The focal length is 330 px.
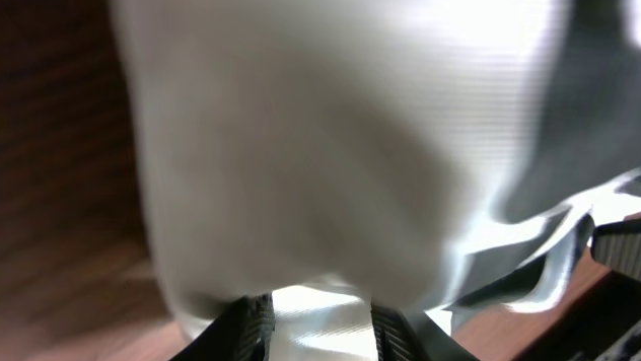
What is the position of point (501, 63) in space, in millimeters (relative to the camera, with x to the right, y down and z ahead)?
(56, -36, 100)

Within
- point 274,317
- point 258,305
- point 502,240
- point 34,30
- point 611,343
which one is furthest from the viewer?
point 611,343

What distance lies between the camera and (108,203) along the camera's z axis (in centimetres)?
6.9

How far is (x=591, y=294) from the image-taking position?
0.246 metres

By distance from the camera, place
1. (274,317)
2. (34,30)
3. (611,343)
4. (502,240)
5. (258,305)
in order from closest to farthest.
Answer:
(34,30) → (258,305) → (274,317) → (502,240) → (611,343)

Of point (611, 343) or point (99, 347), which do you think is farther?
point (611, 343)

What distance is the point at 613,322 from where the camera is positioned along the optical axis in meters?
0.235

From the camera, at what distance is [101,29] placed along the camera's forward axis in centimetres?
5.7

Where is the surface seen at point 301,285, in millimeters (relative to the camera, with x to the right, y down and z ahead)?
(-6, 32, 101)

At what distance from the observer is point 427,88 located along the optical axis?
92mm

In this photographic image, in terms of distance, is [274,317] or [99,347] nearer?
[99,347]

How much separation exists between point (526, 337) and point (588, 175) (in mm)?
152

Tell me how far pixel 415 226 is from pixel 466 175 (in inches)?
0.96

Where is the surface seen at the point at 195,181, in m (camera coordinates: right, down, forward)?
(-0.028, 0.000, 0.074)

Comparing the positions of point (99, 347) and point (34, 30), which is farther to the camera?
point (99, 347)

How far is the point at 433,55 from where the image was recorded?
8.9cm

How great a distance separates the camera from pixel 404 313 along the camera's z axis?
70 millimetres

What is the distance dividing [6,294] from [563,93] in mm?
166

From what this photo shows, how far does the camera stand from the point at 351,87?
8.1cm

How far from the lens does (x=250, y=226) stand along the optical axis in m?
0.085

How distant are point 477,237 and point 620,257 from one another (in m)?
0.041

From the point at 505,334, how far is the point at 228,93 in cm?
22.5

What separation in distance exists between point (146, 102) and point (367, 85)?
1.98 inches
